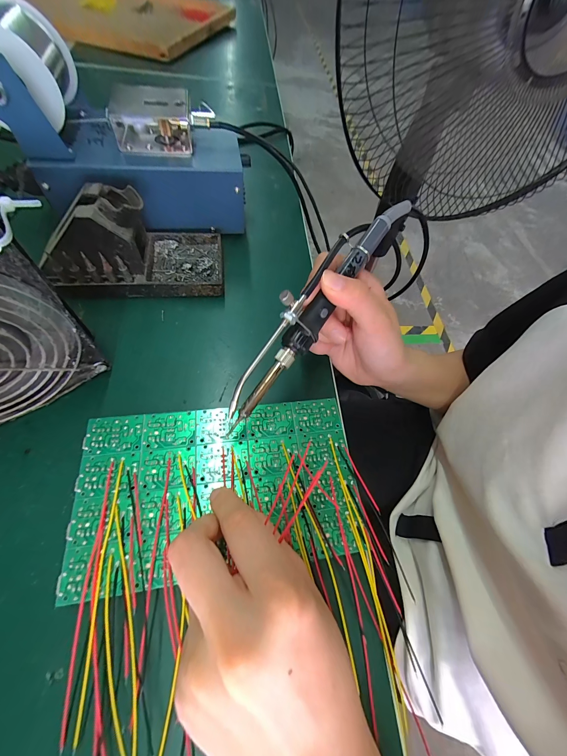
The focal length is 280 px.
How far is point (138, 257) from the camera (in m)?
0.218
